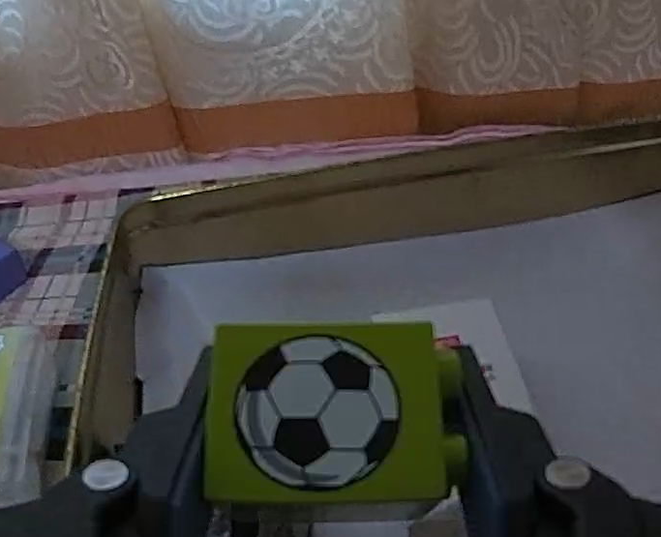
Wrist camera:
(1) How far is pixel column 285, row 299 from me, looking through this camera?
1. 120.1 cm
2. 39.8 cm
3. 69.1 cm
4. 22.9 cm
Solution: 4
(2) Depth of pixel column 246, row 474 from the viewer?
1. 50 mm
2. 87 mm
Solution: 2
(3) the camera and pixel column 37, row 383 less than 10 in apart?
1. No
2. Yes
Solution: 2
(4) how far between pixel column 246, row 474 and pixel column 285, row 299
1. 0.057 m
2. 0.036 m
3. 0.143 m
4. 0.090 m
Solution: 3
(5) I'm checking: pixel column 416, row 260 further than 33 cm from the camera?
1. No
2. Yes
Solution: 1
